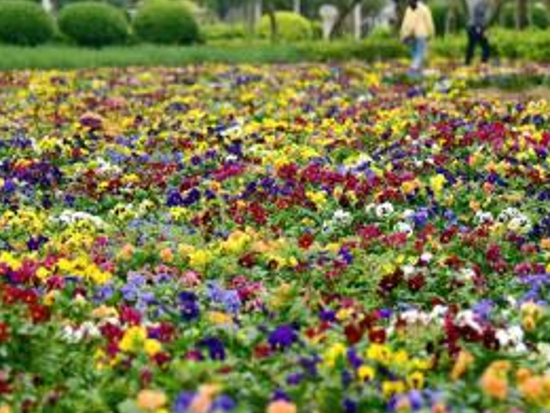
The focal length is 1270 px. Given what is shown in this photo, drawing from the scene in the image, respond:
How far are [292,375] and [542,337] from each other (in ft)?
3.66

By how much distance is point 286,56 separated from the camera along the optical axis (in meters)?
24.8

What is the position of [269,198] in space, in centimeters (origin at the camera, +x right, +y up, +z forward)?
(-3, 5, 714)

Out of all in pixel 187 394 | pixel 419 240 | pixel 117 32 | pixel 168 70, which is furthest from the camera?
pixel 117 32

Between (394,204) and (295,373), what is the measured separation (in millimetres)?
3411

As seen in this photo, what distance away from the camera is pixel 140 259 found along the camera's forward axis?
5.65 meters

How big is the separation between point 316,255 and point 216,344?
1.69 meters

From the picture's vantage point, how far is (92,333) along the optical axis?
4227mm

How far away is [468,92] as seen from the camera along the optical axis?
15434mm

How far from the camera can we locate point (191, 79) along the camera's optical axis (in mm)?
17626

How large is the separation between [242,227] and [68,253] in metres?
1.13

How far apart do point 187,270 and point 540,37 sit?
1954 centimetres

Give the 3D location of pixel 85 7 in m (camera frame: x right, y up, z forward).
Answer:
(-4.13, 4.33, 27.37)

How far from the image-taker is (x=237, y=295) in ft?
15.4

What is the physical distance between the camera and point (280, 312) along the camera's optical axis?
15.2 ft

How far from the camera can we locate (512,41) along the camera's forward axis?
24763 mm

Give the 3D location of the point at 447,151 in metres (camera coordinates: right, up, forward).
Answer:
(1.20, 0.38, 8.79)

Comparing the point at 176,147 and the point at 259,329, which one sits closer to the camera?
the point at 259,329

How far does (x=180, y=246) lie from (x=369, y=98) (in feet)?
26.9

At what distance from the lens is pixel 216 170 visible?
8.17m

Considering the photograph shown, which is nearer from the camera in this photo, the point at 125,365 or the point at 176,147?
the point at 125,365

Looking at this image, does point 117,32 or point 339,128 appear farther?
point 117,32

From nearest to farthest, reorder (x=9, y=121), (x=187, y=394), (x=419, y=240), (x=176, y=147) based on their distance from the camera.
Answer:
(x=187, y=394) → (x=419, y=240) → (x=176, y=147) → (x=9, y=121)
